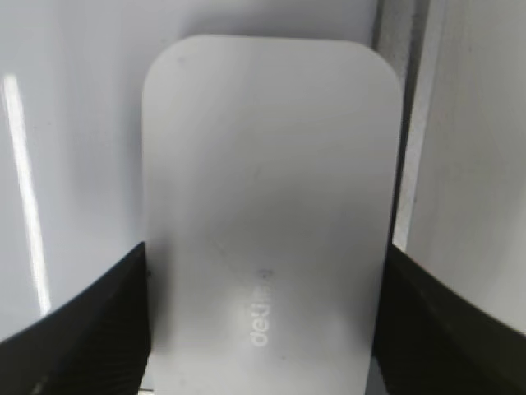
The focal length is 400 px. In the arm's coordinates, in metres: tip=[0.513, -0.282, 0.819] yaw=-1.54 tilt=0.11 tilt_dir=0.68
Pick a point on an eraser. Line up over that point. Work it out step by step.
Eraser: at (267, 206)
Going straight down, the gripper lands at: (260, 267)
Gap right in the image ≈ 0.002 m
Gap up in the image ≈ 0.027 m
Image right, in the arm's axes = (cos(yaw), sin(yaw)) = (cos(-1.54), sin(-1.54)) = (0.031, -1.000)
Image up, in the arm's axes = (-sin(yaw), cos(yaw)) = (1.000, 0.031)
Move = gap right · image right + gap up · image up = 0.002 · (0.031, -1.000) + 0.027 · (1.000, 0.031) = (0.027, -0.001) m
Target = tip + move = (0.513, -0.282) + (0.027, -0.001) = (0.540, -0.283) m
Length of the move = √(0.027² + (-0.001)²) = 0.027 m
Lined up to begin with (within 0.02 m)? 0.027 ≥ 0.02, so no
